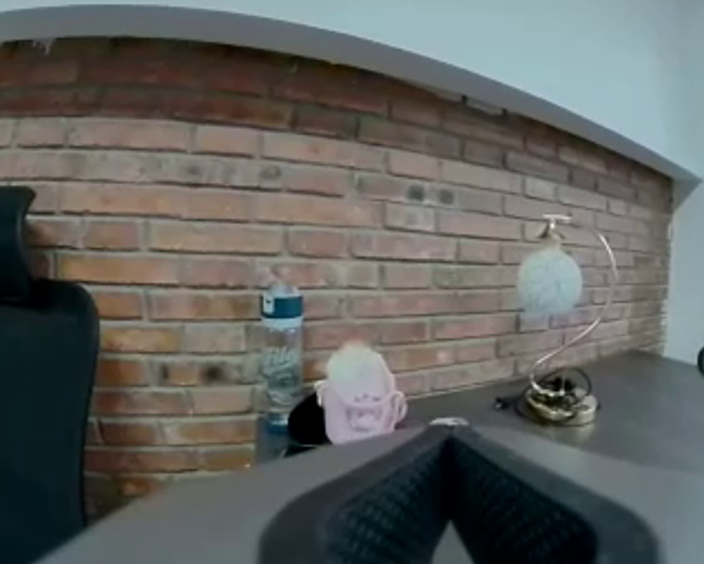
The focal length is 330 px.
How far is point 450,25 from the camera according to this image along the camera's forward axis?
504 mm

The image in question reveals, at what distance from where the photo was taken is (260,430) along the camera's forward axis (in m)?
0.578

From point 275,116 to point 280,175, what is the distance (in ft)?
0.371

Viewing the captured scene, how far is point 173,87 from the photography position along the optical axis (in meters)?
0.546

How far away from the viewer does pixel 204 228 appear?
1.921ft

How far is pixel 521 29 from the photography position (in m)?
0.537

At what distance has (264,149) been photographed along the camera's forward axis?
1.952 feet

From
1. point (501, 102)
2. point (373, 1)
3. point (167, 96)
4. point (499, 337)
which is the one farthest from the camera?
point (499, 337)

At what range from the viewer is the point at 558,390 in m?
0.576

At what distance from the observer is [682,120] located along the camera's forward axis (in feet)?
2.361

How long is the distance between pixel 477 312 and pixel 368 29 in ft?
2.011

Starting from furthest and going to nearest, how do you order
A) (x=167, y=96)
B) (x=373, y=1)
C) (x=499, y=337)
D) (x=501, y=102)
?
(x=499, y=337)
(x=501, y=102)
(x=167, y=96)
(x=373, y=1)

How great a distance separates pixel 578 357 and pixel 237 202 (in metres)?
0.963

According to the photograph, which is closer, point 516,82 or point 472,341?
point 516,82

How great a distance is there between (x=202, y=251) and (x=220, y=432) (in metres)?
0.329

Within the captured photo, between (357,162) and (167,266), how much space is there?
0.389 metres

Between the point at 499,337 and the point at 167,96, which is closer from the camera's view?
the point at 167,96

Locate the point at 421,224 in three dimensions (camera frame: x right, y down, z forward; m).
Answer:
(0.141, -0.120, 0.674)

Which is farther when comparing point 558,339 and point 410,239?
point 558,339

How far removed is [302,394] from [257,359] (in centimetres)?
11.3

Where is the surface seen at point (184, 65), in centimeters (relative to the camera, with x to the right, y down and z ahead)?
(-32.5, -38.2, 54.5)

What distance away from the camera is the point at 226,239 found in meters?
0.595

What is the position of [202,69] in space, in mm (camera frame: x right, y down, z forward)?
(-292, -376, 553)
